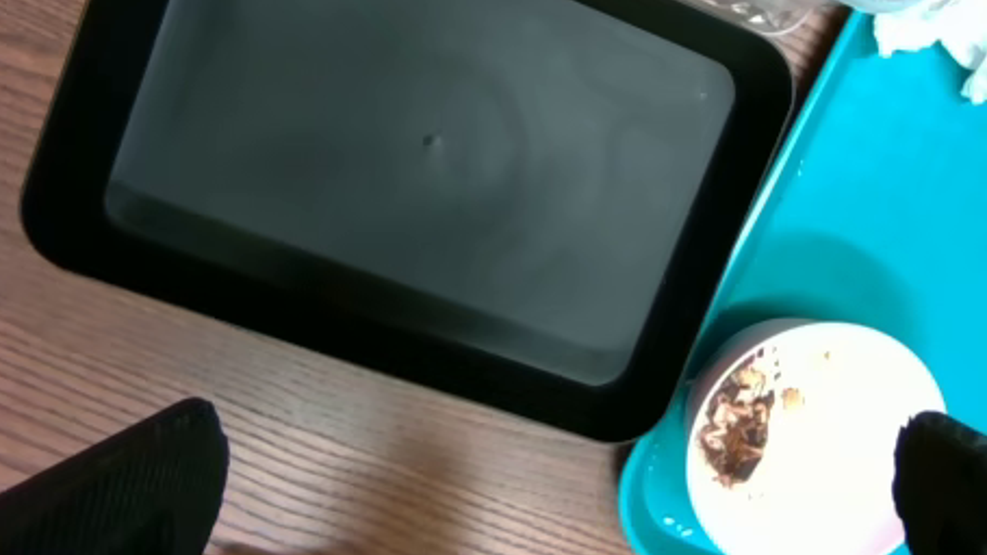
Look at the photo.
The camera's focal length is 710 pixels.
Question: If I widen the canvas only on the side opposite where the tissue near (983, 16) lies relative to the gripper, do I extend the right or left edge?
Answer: Left.

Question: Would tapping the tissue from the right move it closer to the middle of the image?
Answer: Yes.

